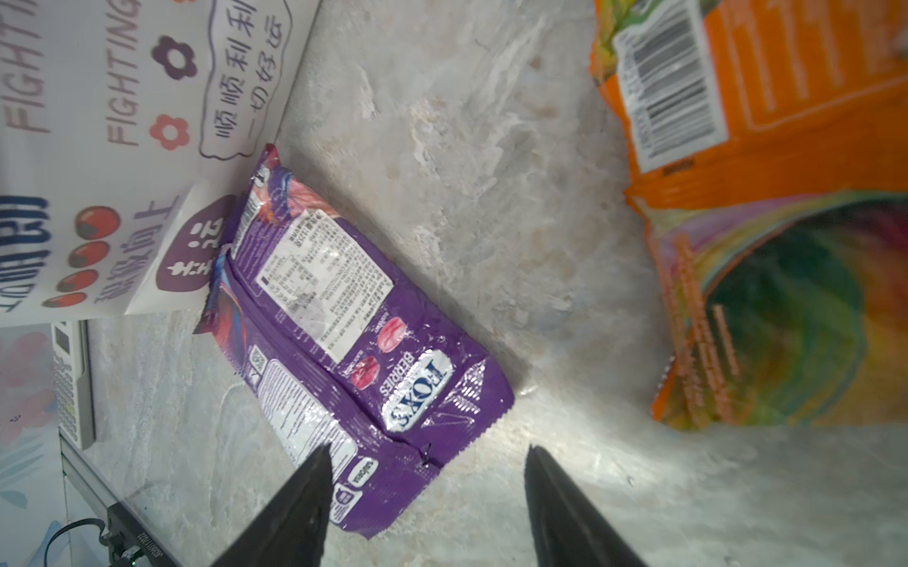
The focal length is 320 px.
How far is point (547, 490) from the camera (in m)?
0.08
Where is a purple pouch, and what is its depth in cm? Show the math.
Pixel: (313, 305)
Opposite edges: (222, 244), (440, 467)
Size in pixels = sqrt((440 - 222)^2 + (467 - 244)^2) = 312 px
Physical size ≈ 16.5 cm
Distance = focal length * physical size / size in pixels = 320 * 16.5 / 312 = 16.9 cm
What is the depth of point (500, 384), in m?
0.13
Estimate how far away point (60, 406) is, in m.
0.41
